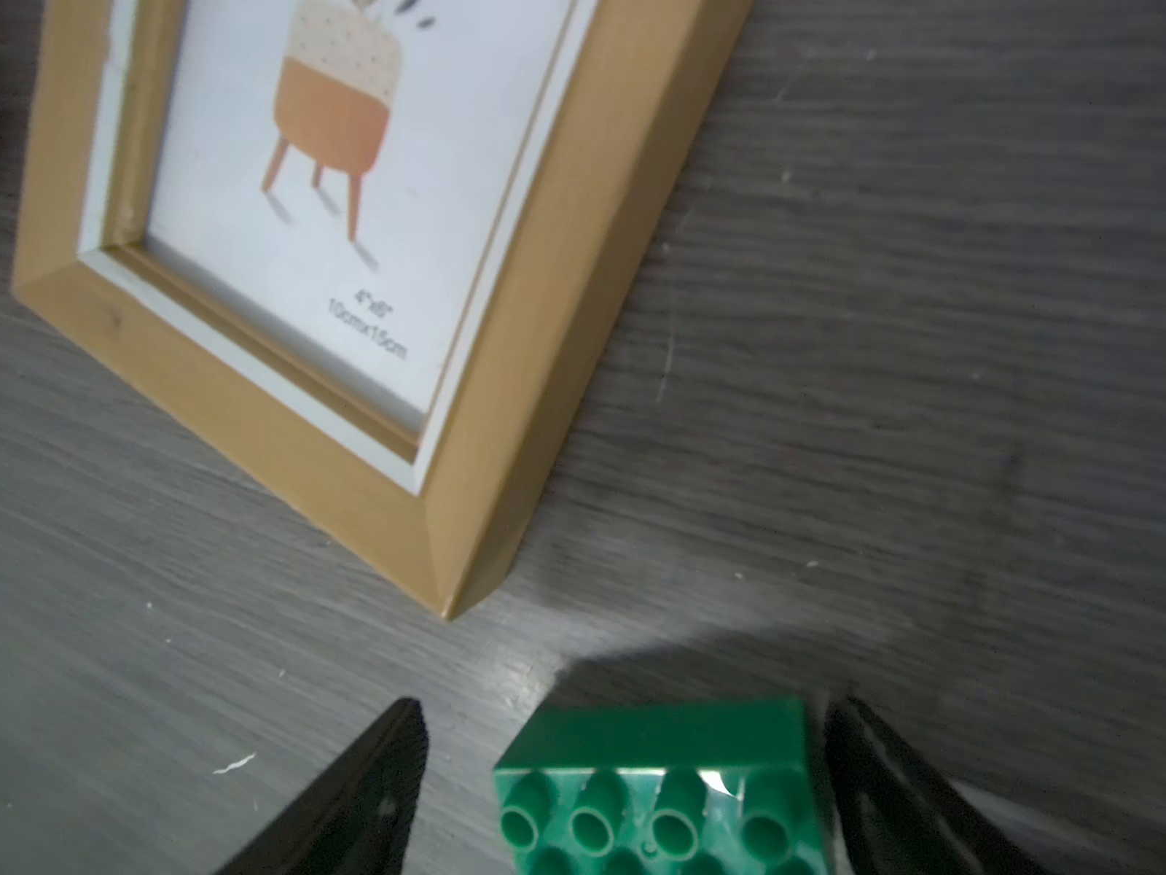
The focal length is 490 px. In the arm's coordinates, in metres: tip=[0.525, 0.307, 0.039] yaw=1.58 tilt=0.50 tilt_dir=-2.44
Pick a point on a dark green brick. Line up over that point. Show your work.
Dark green brick: pixel (659, 789)
Spot straight below the gripper: (662, 675)
Gap right in the image ≈ 0.005 m
Gap up in the image ≈ -0.009 m
Image right, in the arm's axes = (cos(yaw), sin(yaw)) = (cos(1.58), sin(1.58)) = (-0.009, 1.000)
Image up, in the arm's axes = (-sin(yaw), cos(yaw)) = (-1.000, -0.009)
Move = gap right × image right + gap up × image up = 0.005 × (-0.009, 1.000) + (-0.009) × (-1.000, -0.009) = (0.009, 0.005) m
Target = tip + move = (0.525, 0.307) + (0.009, 0.005) = (0.534, 0.312) m
Length of the move = √(0.009² + 0.005²) = 0.010 m
Lined up to begin with (within 0.02 m)? 0.010 < 0.02, so yes
